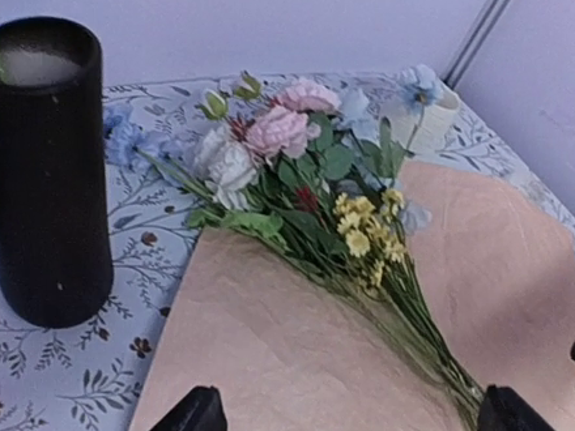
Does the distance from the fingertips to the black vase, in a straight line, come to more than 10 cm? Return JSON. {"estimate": true}
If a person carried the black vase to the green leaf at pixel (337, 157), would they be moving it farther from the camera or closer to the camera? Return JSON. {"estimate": "farther"}
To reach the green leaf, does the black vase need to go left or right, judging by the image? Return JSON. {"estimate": "right"}
